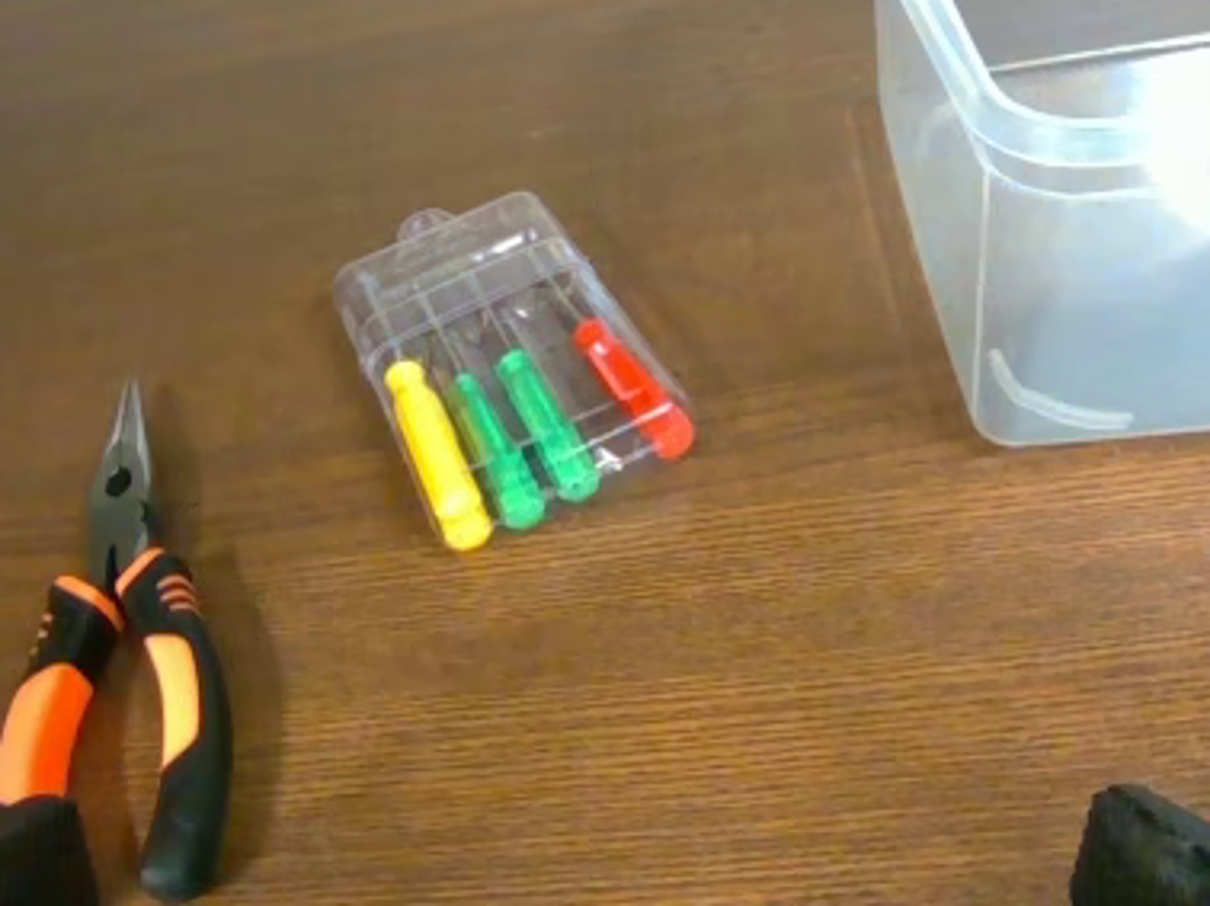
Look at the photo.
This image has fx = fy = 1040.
1. Would the screwdriver case make it through a 3.4cm-wide passage?
no
2. Need the closer of the red pliers and the container @ [1160, 158] to the camera.
the container
3. What is the distance between the container @ [1160, 158] and the screwdriver case @ [536, 401], measured point to point (cm)?
16cm
